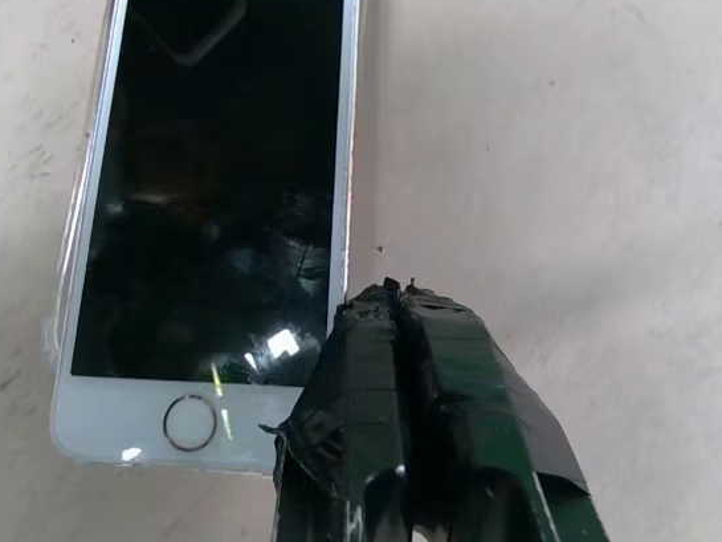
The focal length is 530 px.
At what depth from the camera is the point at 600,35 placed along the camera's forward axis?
0.430ft

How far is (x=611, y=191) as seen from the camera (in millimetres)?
124

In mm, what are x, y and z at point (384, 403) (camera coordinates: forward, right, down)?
(63, 3, 16)

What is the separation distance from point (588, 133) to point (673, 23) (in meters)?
0.038

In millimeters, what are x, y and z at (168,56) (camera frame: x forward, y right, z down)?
(115, -43, -48)

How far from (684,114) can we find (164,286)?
0.128m

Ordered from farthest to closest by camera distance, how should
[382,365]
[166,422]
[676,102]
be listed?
[676,102] > [166,422] > [382,365]

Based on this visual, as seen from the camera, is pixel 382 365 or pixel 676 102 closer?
pixel 382 365

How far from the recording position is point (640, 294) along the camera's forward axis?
0.120 meters

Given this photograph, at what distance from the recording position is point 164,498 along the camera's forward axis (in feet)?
0.350

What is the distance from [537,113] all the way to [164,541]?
0.127m

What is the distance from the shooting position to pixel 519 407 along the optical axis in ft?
0.208

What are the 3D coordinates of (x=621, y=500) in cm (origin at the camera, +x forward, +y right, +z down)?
(11.1, 5.5, 4.8)

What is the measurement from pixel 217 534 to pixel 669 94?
145 mm

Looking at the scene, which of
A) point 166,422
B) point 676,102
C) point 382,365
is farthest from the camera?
point 676,102

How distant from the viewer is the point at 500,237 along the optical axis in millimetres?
121

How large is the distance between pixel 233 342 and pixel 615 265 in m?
0.087

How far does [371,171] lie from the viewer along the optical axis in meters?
0.121

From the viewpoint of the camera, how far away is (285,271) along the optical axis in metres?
0.106

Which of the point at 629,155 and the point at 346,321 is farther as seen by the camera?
the point at 629,155

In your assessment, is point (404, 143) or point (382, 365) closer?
point (382, 365)

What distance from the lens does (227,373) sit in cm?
10.2

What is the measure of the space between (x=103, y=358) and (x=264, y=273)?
36mm
